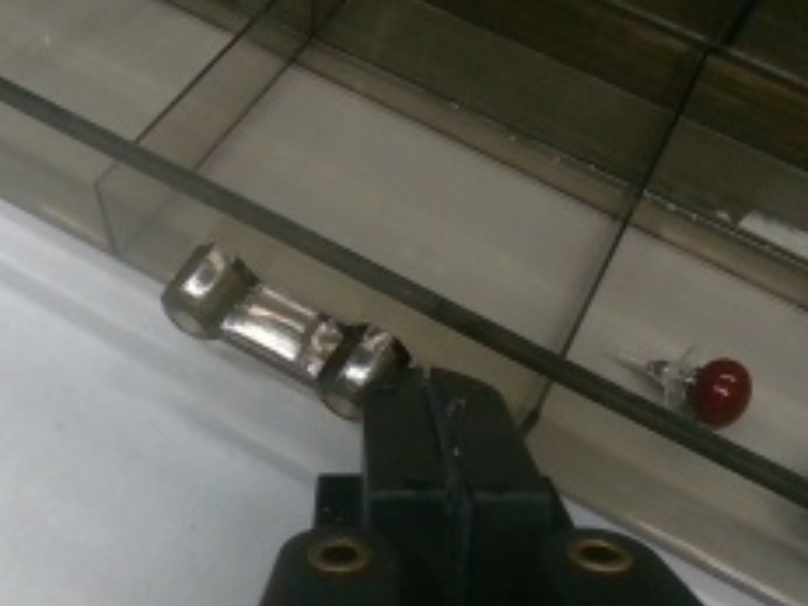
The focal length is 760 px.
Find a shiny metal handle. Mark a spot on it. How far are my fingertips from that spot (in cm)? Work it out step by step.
Where the fingertips would meet: pixel (408, 439), depth ≈ 11.2 cm
Shiny metal handle: pixel (222, 306), depth ≈ 9.6 cm
Ahead = object depth - fingertip depth = 9.6 - 11.2 = -1.6 cm
Right of the fingertips ≈ -2.5 cm
Down from the fingertips ≈ -1.8 cm
Total distance = sqrt(ahead^2 + right^2 + down^2) = sqrt((-1.6)^2 + (-2.5)^2 + (-1.8)^2) = 3.5 cm
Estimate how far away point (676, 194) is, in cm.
14.7
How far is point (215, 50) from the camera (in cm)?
15.4
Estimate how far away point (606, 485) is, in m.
0.10
